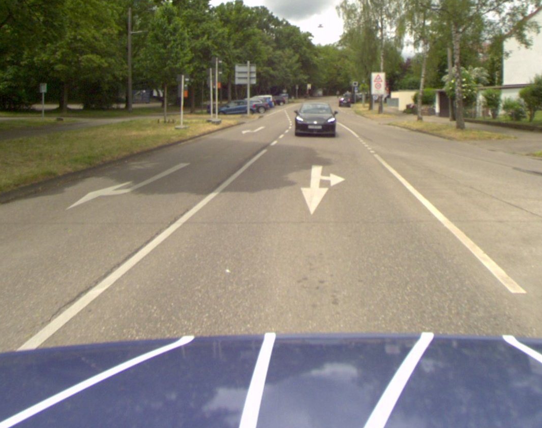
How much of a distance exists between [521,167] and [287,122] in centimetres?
1895

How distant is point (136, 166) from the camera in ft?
40.1

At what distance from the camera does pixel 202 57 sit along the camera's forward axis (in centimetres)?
3656

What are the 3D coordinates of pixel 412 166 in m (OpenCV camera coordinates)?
(3.61, -1.24, 11.95)

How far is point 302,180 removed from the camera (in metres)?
9.86

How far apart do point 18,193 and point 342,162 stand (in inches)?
309

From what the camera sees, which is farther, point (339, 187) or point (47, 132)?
point (47, 132)

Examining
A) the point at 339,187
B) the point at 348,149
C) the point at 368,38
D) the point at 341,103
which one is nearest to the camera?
the point at 339,187

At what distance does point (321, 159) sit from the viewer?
13.2m

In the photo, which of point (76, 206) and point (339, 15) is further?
point (339, 15)

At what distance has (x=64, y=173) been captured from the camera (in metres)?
10.1

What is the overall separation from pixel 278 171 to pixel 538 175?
6.05m

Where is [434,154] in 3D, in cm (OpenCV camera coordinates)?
(514, -188, 1463)

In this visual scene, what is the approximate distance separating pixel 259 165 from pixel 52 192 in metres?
5.05

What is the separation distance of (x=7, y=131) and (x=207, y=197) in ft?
55.5

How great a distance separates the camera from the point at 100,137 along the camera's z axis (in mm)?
17697

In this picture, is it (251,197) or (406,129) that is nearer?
(251,197)

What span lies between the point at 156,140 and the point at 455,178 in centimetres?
1056

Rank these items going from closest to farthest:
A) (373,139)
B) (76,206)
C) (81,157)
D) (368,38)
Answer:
(76,206), (81,157), (373,139), (368,38)

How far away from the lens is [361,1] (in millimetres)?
39916

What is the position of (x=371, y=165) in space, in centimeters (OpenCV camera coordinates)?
(259, -127, 1201)

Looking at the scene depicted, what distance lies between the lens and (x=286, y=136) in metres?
20.0

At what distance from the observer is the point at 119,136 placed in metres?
18.5
